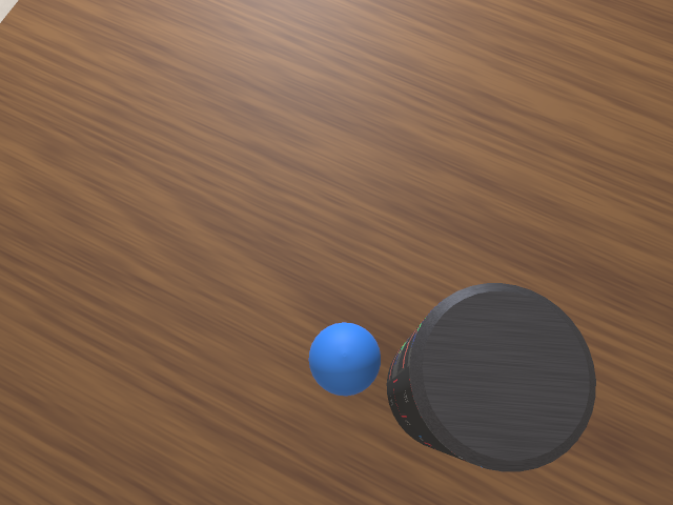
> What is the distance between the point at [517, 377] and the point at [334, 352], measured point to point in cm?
10.8 cm
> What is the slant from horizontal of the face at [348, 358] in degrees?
8°
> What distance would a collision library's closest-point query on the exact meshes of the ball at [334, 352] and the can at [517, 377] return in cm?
0.6 cm
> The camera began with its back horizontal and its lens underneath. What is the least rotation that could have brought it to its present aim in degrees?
17°
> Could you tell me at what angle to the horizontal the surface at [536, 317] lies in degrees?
0°
